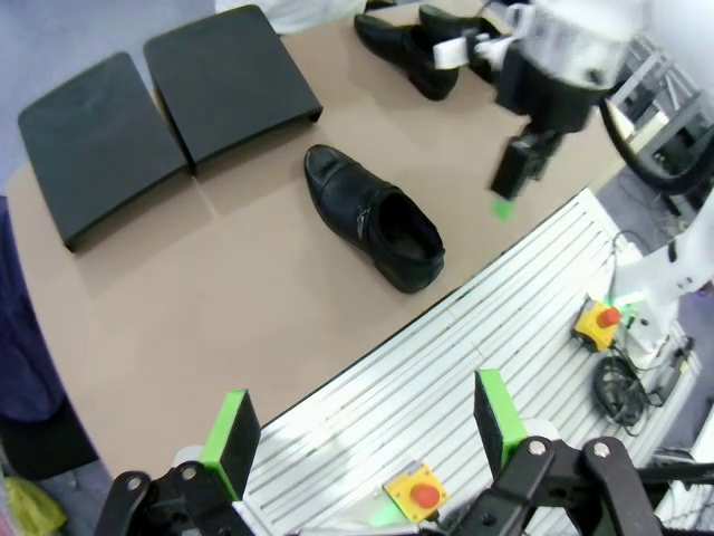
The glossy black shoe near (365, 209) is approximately 9.9cm in width.
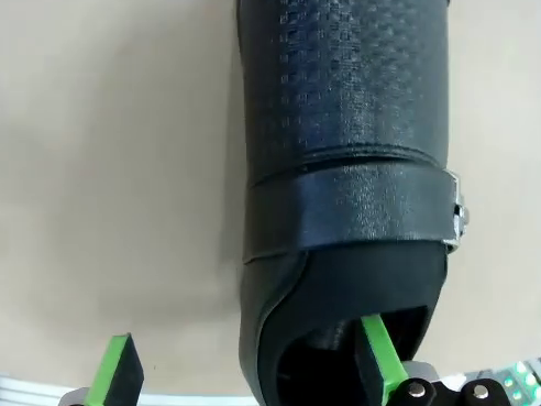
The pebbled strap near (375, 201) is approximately 2.0cm in width.
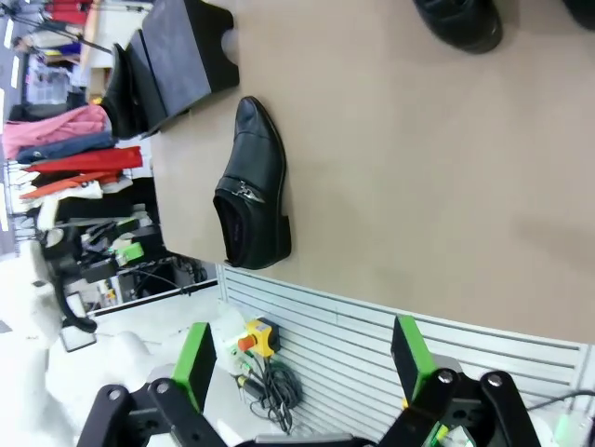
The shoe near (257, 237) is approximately 10.1cm in width.
